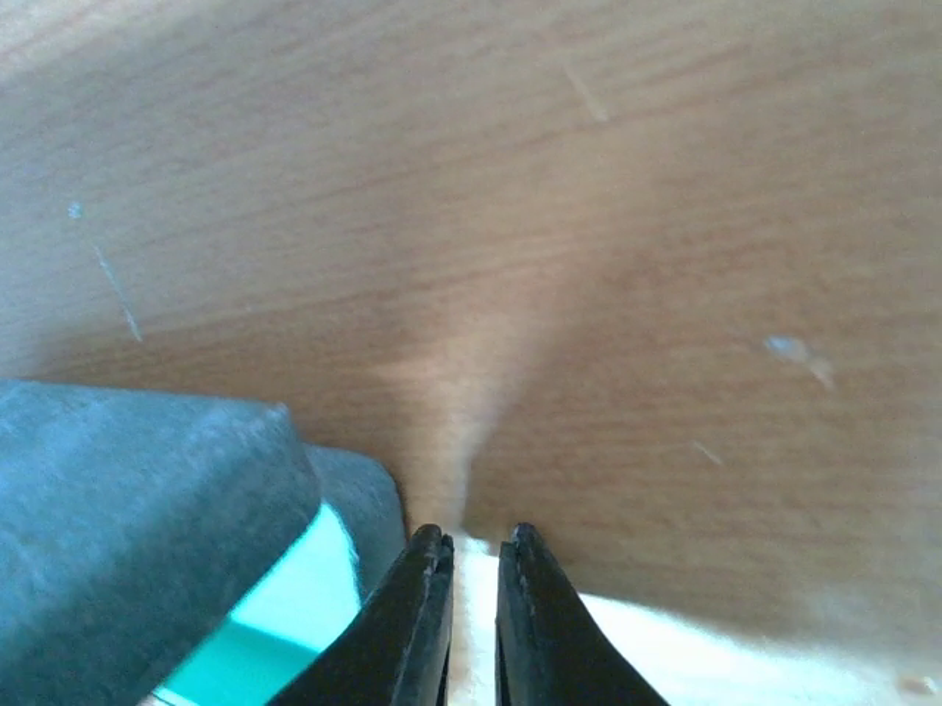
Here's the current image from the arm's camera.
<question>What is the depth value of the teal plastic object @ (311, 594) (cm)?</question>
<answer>12.0 centimetres</answer>
